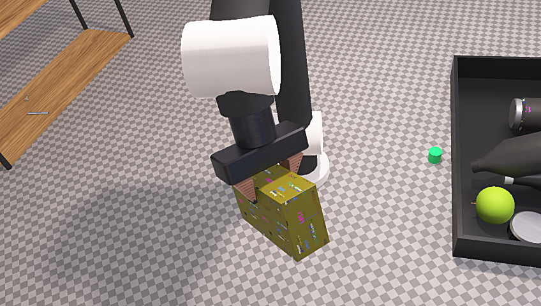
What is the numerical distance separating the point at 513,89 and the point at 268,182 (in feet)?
3.061

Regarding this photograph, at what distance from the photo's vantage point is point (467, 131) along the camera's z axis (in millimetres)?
1207

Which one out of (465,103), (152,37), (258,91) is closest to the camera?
(258,91)

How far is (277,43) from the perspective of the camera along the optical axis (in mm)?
638

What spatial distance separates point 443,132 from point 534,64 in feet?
1.068

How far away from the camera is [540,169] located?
0.971m

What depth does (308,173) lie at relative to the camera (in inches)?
45.12

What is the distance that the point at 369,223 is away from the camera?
42.09 inches

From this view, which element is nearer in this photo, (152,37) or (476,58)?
(476,58)

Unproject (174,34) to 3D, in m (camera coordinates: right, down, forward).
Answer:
(-0.358, -0.442, 1.734)

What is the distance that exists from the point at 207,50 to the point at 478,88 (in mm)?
987

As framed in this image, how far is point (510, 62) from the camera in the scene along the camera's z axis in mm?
1272

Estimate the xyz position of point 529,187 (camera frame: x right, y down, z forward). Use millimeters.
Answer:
(594, 80, 1067)

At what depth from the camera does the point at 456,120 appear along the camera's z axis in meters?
1.141

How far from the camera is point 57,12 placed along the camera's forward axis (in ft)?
6.533

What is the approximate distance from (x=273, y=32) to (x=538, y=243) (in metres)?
0.716

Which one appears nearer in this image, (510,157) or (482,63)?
(510,157)
